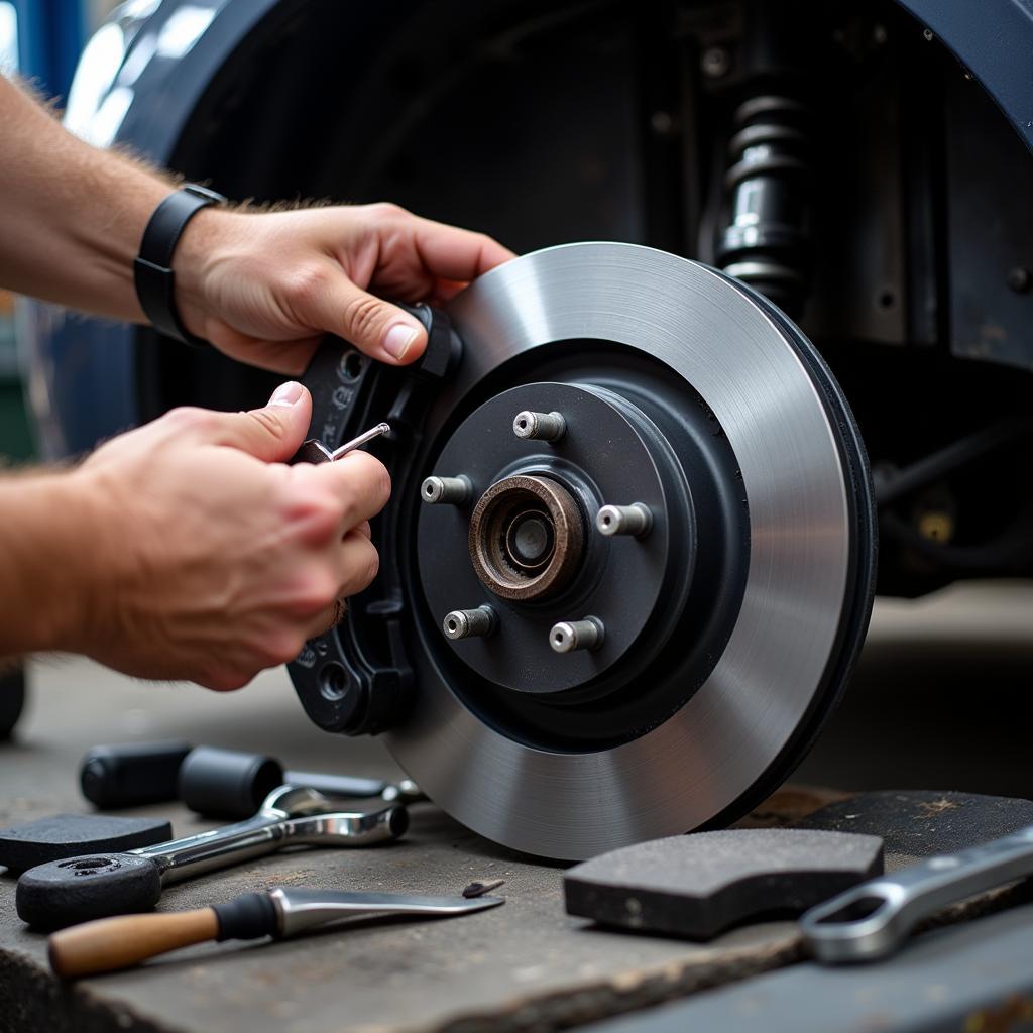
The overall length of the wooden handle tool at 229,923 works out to 17 centimetres.
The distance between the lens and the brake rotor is 85 centimetres.
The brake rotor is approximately 26 centimetres in width.
